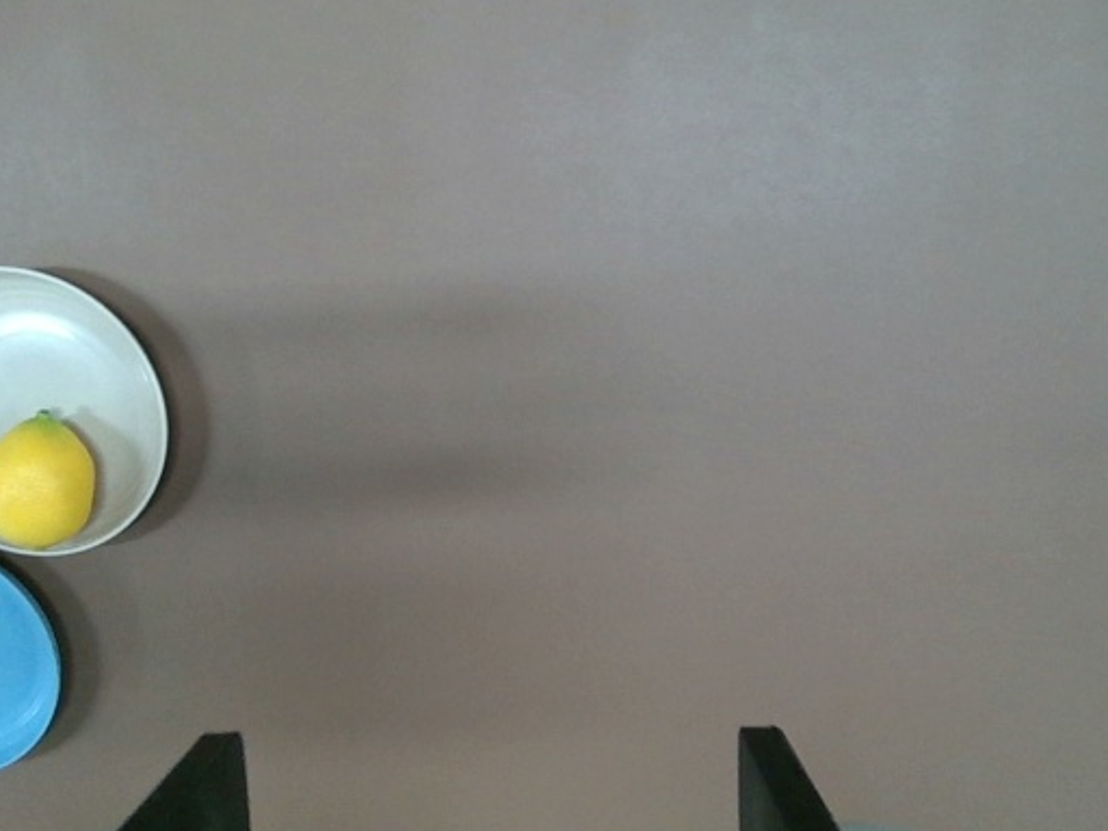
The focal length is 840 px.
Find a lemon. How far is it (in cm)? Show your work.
Position in the image: (37, 481)
Opposite edges: (38, 412), (38, 548)
Span in the image = 548 - 412 = 136 px
Actual span ≈ 8.8 cm
Distance from the camera = focal length · actual span / span in the image = 840 · 8.8 / 136 = 54.4 cm
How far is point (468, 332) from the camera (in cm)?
54.9
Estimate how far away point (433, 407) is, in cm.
56.1
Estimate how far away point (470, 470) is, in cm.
57.0
